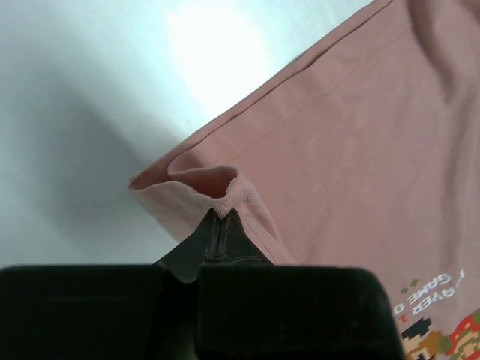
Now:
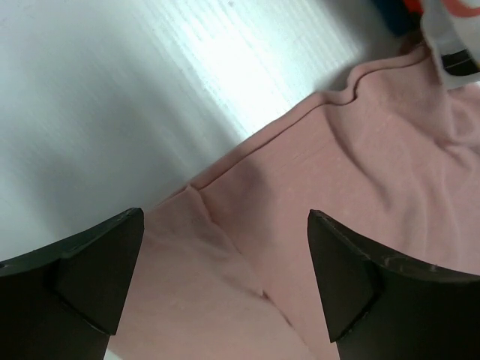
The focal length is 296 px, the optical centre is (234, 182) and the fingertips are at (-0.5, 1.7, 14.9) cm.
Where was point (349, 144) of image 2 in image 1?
[428, 25]
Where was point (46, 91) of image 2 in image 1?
out of view
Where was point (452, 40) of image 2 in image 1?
out of view
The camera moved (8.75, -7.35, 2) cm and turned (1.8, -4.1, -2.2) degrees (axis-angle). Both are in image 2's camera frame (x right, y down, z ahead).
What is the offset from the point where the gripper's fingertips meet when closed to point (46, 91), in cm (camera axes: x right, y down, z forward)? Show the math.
Match in image 1: out of view, so can't triangulate
Depth by eye ≈ 16.0 cm
Right of the camera ≈ -10.3 cm
Down from the camera ≈ -5.0 cm
From the fingertips = (right, down, depth) - fingertips = (-10.3, -5.0, 16.0) - (-0.5, 1.7, 14.9) = (-9.8, -6.7, 1.1) cm
Between the fingers? no
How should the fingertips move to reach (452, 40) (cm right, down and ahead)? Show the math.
Match in image 1: out of view, so can't triangulate
Depth by eye ≈ 14.0 cm
Right of the camera ≈ 10.5 cm
Down from the camera ≈ -6.8 cm
From the fingertips = (right, down, depth) - fingertips = (10.5, -6.8, 14.0) - (-0.5, 1.7, 14.9) = (11.0, -8.5, -0.9) cm
Between the fingers? no
